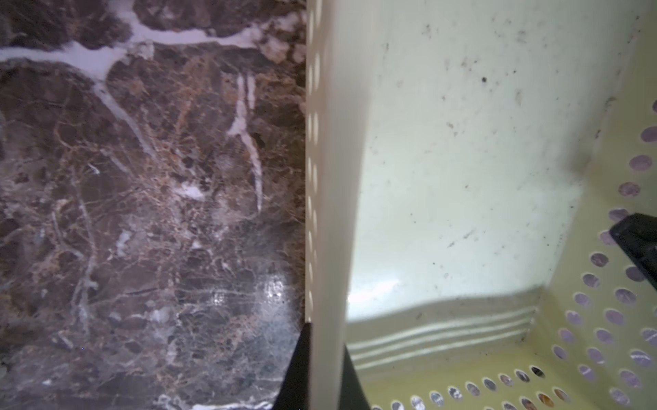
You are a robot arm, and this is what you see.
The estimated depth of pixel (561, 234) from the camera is 0.161 metres.
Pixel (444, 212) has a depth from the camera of 0.146 metres.
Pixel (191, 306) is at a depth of 0.149 metres.
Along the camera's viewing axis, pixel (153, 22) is 0.105 metres out.
